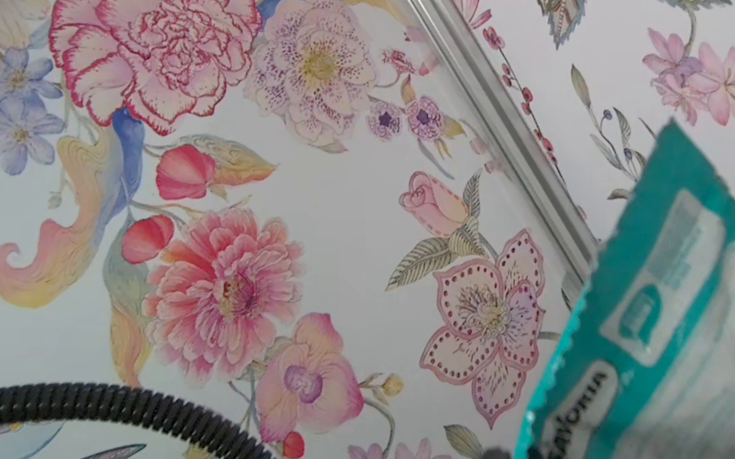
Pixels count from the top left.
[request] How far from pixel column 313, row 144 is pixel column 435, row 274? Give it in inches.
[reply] 6.5in
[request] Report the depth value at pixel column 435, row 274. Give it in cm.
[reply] 56.8cm
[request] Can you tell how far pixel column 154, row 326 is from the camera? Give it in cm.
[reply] 52.2cm
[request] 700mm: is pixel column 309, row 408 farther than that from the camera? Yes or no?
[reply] no
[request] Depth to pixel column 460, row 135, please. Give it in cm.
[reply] 57.8cm
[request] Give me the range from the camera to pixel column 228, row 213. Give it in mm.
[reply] 534mm
